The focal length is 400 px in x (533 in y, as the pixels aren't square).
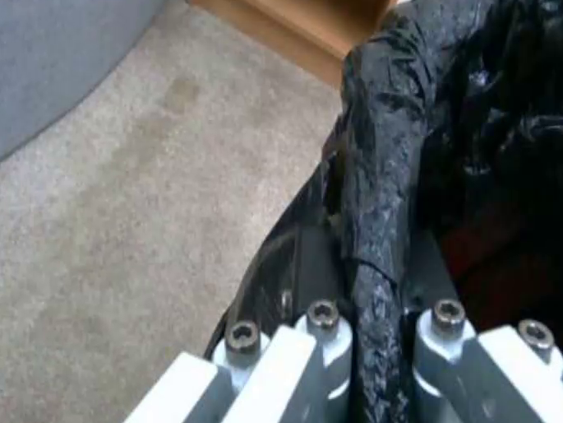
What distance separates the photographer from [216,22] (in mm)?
846

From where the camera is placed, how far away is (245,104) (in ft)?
2.382

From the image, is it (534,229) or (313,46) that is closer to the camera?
(534,229)

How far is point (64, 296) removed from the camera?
17.27 inches

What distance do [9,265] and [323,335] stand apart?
45.4cm

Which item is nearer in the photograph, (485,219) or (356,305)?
(356,305)

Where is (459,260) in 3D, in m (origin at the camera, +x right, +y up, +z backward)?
(0.095, -0.020, -0.205)

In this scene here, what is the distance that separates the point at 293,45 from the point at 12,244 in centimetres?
57.8

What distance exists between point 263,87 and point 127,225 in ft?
1.178

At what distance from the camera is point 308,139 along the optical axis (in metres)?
0.731

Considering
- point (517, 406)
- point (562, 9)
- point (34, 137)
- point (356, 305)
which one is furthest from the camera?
point (34, 137)

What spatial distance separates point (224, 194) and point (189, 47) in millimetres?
286

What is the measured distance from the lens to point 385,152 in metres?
0.105

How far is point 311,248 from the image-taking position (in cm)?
11.2

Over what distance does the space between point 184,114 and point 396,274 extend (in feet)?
1.987

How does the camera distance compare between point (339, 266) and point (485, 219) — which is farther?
point (485, 219)

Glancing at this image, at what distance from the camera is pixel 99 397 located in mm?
394

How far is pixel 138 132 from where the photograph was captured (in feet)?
1.984

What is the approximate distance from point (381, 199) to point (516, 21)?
0.302 feet

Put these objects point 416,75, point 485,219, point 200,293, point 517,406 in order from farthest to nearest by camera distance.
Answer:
point 200,293 > point 485,219 > point 416,75 > point 517,406

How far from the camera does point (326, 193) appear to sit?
0.415 ft

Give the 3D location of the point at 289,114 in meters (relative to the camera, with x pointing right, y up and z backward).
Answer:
(0.019, 0.135, -0.755)

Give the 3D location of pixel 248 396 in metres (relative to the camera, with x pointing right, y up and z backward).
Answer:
(-0.005, -0.024, -0.071)
